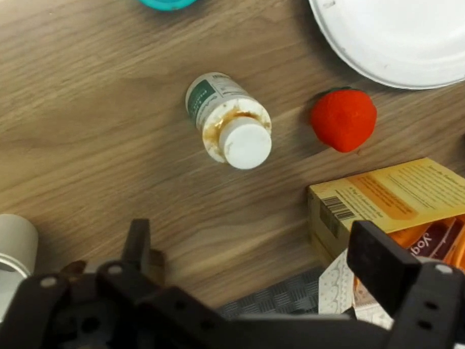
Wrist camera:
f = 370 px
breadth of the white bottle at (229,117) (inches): 1.5
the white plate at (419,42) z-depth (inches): 10.9
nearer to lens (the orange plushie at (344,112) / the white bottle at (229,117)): white bottle
